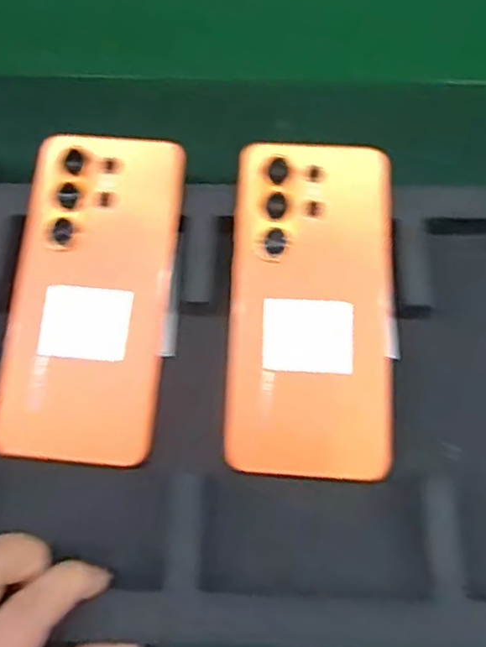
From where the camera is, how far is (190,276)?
1.102 ft

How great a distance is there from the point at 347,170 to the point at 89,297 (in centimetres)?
15.3

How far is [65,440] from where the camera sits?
1.064ft

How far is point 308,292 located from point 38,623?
0.608 ft

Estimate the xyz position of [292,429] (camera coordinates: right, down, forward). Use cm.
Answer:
(2.4, 5.0, 32.6)

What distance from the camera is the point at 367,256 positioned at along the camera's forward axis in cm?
33.1

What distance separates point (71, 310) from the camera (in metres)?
0.330

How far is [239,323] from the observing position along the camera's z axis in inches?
12.91

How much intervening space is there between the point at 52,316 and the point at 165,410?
75mm

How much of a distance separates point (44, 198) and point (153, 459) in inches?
5.78

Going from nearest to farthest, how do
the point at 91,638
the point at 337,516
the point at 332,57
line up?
the point at 91,638
the point at 337,516
the point at 332,57

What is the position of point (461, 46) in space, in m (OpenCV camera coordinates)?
(0.251, -0.317, 0.686)

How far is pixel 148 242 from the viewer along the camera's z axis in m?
0.336

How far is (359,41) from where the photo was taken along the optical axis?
707mm

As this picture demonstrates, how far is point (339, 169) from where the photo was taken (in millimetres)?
334

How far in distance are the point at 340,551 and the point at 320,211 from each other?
0.164m

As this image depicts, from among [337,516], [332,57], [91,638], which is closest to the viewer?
[91,638]

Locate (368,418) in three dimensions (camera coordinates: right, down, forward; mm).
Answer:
(62, 44, 325)

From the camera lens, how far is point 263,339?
0.326 m

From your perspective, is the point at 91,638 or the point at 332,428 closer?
the point at 91,638

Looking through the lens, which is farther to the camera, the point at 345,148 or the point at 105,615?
the point at 345,148

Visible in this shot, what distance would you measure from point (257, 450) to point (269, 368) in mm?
39

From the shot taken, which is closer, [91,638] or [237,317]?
[91,638]
